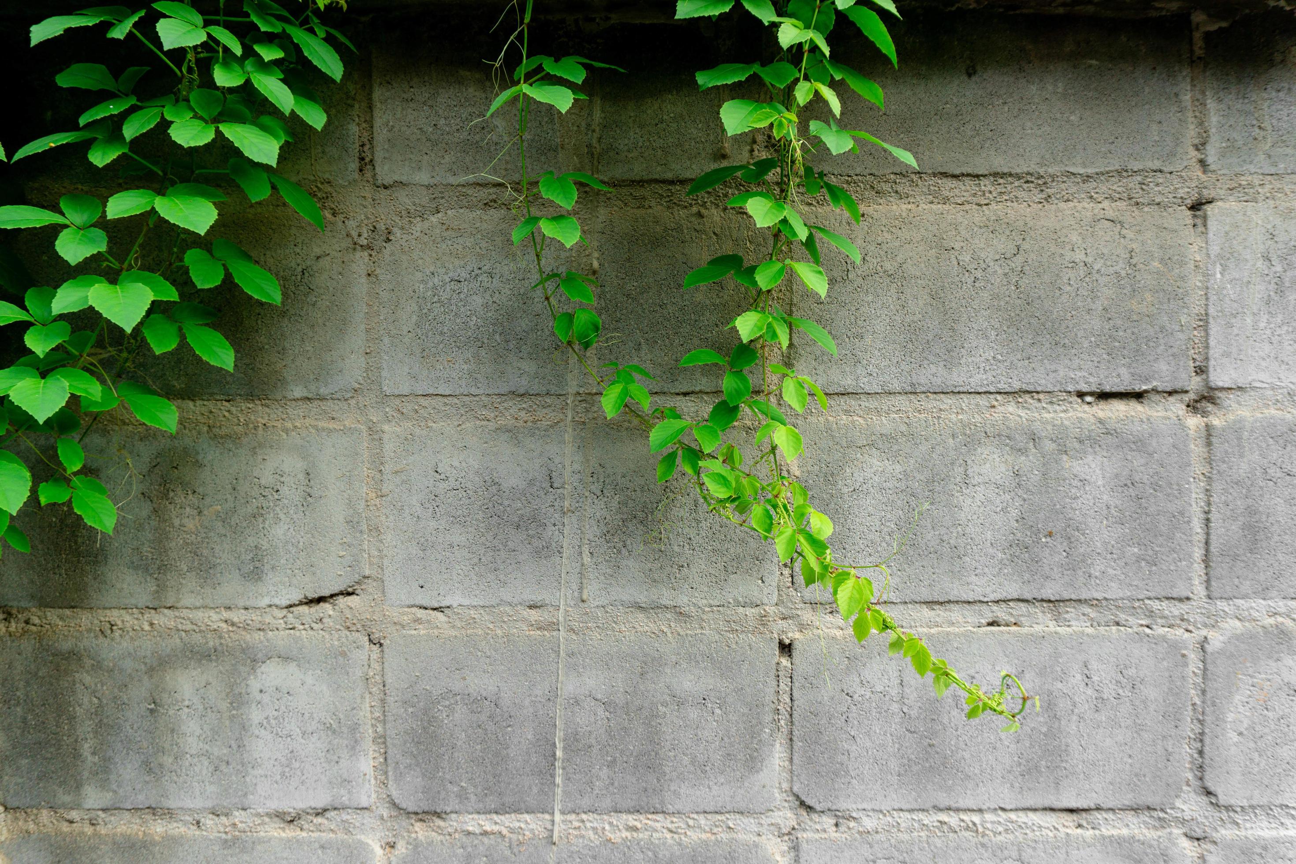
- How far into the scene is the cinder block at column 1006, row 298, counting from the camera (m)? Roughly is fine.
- 0.89 m or so.
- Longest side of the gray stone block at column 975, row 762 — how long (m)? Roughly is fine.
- Around 0.39 m, longest side.
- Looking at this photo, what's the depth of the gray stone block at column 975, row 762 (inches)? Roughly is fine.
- That's 36 in.
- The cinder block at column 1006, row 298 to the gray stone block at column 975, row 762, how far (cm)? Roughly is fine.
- approx 46 cm
